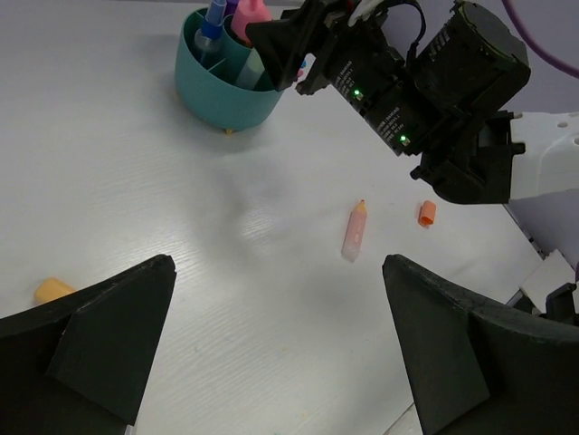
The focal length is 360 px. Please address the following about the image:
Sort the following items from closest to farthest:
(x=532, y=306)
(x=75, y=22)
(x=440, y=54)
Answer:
(x=440, y=54)
(x=75, y=22)
(x=532, y=306)

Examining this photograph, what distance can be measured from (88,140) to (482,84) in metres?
0.405

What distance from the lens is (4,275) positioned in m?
0.317

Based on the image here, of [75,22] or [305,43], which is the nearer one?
[305,43]

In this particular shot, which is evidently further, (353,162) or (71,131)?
(353,162)

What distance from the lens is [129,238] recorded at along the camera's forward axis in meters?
0.379

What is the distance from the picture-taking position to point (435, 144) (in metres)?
0.307

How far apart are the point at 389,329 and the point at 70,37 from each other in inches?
22.44

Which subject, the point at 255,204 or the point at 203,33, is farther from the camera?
the point at 255,204

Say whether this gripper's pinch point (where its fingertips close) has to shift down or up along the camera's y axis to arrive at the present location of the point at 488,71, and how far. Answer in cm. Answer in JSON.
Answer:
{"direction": "up", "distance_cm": 12.2}

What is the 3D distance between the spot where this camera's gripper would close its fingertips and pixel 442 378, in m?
0.076

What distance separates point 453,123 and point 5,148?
0.438 metres

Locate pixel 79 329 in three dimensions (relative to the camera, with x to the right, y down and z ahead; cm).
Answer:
(-5.2, 2.6, 8.5)

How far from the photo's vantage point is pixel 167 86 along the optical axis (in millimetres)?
492

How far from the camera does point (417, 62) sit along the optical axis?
272 mm

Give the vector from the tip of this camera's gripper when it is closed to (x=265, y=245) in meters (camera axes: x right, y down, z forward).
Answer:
(-0.028, 0.012, 0.298)

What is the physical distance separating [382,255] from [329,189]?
0.125 m

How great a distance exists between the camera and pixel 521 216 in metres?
0.758

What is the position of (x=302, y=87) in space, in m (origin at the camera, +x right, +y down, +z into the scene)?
(0.010, -0.130, 0.340)

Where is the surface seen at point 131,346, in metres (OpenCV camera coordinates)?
(-0.051, 0.039, 0.112)

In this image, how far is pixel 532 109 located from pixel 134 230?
29.25 inches

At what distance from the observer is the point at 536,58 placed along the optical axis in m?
0.651

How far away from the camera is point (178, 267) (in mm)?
388

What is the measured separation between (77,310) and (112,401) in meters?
0.032

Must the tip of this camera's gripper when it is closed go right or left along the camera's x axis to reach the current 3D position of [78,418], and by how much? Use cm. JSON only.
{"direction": "left", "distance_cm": 4.6}

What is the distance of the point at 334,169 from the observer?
561mm

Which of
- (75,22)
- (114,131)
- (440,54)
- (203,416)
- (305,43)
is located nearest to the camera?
(440,54)
